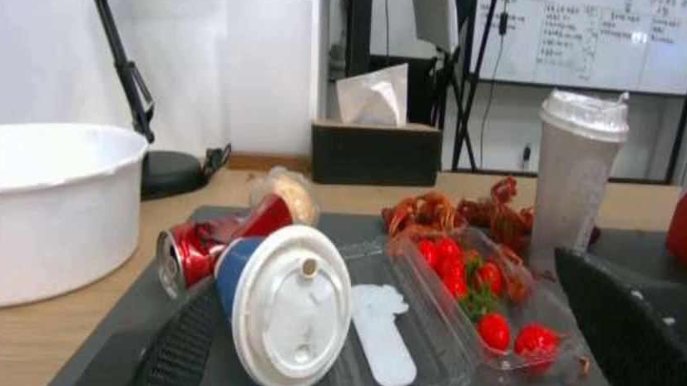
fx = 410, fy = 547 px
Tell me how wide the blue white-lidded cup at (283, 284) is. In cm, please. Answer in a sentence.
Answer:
The real width of the blue white-lidded cup at (283, 284) is roughly 8.7 cm.
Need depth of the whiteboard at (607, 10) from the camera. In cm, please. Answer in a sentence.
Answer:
The whiteboard at (607, 10) has a depth from the camera of 242.6 cm.
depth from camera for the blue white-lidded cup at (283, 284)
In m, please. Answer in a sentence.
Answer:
The distance between the lens and the blue white-lidded cup at (283, 284) is 0.270 m.
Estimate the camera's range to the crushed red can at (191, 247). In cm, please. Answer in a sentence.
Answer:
Looking through the camera, the crushed red can at (191, 247) is about 36.5 cm away.
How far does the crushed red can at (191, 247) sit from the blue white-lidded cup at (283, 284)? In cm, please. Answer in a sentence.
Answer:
The direct distance between the blue white-lidded cup at (283, 284) and the crushed red can at (191, 247) works out to 13.8 cm.
